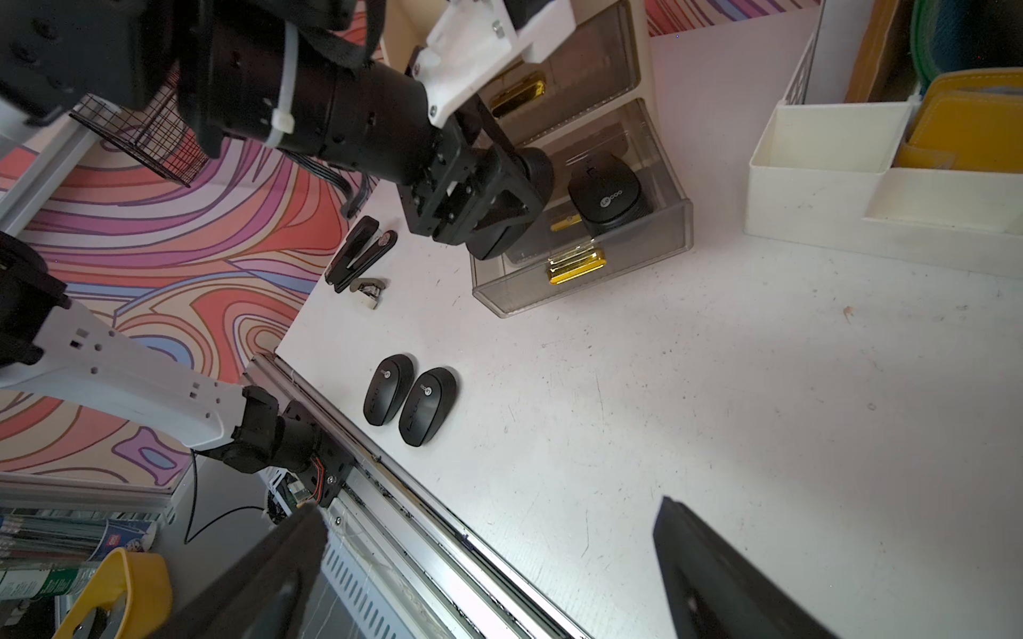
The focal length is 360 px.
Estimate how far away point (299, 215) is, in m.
0.74
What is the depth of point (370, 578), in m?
0.41
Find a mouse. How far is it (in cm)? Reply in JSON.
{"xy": [435, 389], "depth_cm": 44.9}
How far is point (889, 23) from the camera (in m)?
0.24
